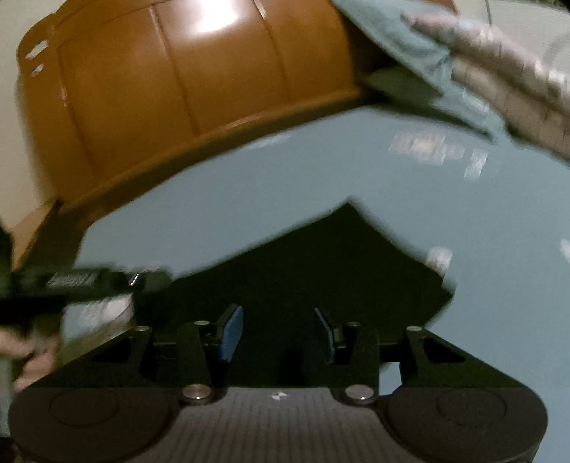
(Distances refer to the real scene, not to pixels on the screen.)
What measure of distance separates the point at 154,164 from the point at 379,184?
0.491m

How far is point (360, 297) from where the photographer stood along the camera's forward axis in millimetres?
224

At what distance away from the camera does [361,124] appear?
2.019 ft

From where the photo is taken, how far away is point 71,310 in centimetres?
28.1

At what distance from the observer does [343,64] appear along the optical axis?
2.250 ft

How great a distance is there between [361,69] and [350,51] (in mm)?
69

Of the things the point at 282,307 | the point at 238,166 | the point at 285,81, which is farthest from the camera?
the point at 285,81

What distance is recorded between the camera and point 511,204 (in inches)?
11.06

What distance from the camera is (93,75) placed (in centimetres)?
43.7

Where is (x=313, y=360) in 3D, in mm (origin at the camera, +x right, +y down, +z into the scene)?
(20, 87, 172)

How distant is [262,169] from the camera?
1.581 feet

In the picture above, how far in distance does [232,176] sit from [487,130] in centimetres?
57.1

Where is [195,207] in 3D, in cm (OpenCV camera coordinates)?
(-14.1, -3.9, 41.9)

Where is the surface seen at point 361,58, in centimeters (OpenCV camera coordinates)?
(23.2, -53.1, 69.8)

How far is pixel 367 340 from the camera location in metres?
0.085

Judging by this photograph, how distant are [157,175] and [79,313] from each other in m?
0.402

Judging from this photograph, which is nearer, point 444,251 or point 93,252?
point 444,251

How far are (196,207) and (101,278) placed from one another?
0.272 m

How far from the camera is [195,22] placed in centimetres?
48.8

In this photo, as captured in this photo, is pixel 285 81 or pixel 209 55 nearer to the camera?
pixel 209 55

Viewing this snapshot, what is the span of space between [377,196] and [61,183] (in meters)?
0.679

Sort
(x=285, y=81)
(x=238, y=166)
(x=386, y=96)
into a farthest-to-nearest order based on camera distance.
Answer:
1. (x=386, y=96)
2. (x=285, y=81)
3. (x=238, y=166)

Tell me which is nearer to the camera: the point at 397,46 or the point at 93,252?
the point at 93,252
